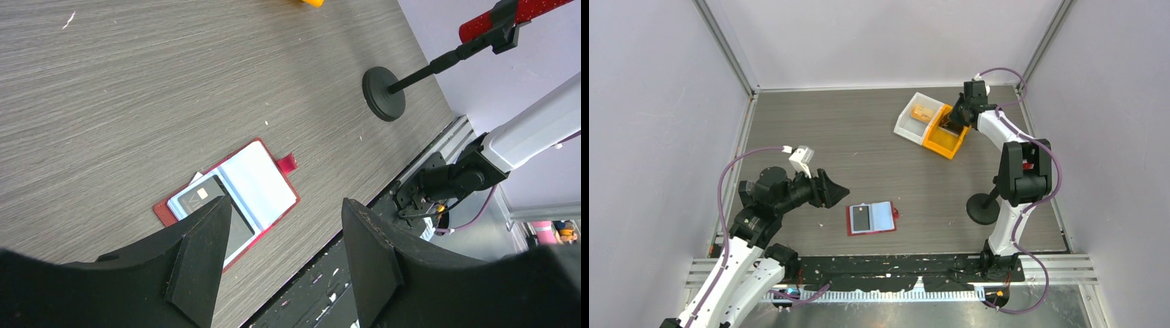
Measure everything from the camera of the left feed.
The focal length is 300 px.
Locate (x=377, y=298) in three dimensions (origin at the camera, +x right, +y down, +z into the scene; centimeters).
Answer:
(2.6, 4.0, 8.8)

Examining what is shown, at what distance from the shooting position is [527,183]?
2.394 ft

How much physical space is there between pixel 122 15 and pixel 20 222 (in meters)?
0.24

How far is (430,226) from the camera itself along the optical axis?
1.856 ft

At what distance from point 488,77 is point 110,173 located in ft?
2.58

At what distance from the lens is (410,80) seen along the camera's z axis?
52.1 cm

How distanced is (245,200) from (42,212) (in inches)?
7.58

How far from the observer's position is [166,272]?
0.233 feet

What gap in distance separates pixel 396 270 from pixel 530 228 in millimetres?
988

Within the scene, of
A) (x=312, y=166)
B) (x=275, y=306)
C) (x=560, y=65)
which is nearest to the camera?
(x=275, y=306)

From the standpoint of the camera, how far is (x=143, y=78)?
32.9cm

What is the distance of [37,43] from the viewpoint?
0.921ft

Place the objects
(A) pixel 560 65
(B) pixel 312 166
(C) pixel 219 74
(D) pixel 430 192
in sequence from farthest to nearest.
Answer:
(A) pixel 560 65 → (D) pixel 430 192 → (B) pixel 312 166 → (C) pixel 219 74

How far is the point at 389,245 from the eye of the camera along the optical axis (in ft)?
0.27

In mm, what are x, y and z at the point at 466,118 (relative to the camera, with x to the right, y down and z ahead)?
(456, -122, 761)

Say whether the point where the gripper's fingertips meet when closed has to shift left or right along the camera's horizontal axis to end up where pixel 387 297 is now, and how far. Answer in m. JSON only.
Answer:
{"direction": "right", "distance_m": 0.030}

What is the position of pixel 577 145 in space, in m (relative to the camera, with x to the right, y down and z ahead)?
(0.620, -0.041, 0.632)

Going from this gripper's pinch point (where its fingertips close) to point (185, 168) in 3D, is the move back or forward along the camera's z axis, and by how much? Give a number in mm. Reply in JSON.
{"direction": "forward", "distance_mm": 184}

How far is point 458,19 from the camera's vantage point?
2.178ft

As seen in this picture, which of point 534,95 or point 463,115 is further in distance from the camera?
point 463,115

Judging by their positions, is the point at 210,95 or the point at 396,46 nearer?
the point at 210,95

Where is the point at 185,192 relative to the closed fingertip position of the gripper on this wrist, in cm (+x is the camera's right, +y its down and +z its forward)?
(-11.0, 1.1, 16.9)

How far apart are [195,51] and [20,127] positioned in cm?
19.7

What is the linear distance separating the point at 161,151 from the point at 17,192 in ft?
0.40

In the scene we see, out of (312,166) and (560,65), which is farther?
(560,65)

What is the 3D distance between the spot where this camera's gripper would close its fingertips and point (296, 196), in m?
0.26

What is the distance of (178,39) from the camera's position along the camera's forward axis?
1.197 feet
